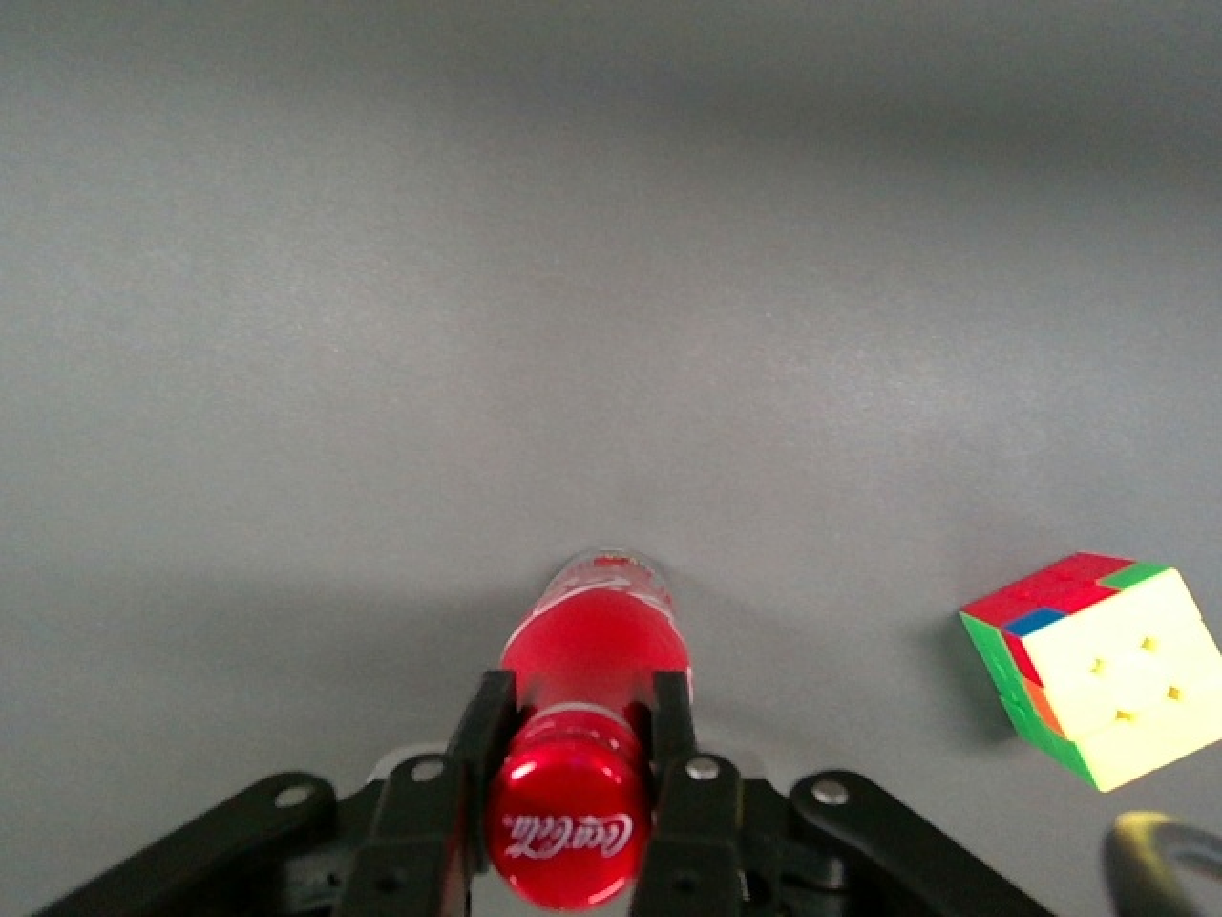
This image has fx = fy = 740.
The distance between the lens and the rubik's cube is 23.8 cm.
